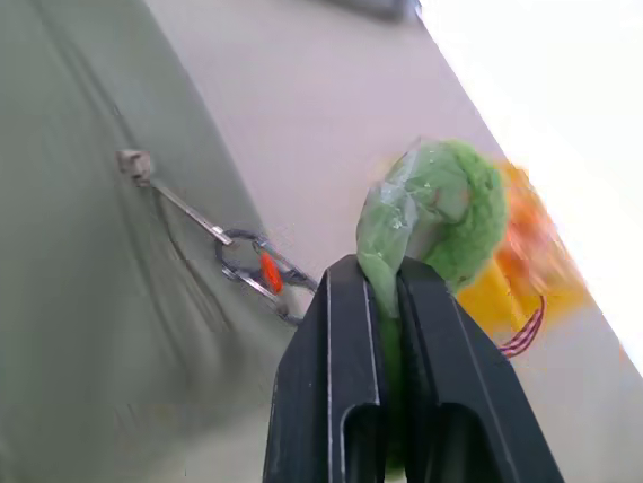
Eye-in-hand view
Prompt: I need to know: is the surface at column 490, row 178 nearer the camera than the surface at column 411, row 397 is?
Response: no

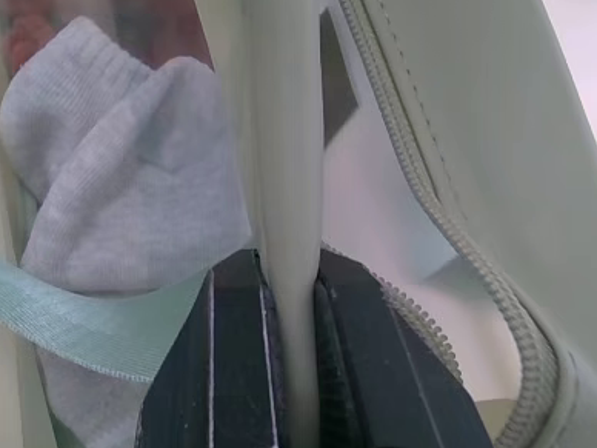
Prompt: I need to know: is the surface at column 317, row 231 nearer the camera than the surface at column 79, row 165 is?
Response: yes

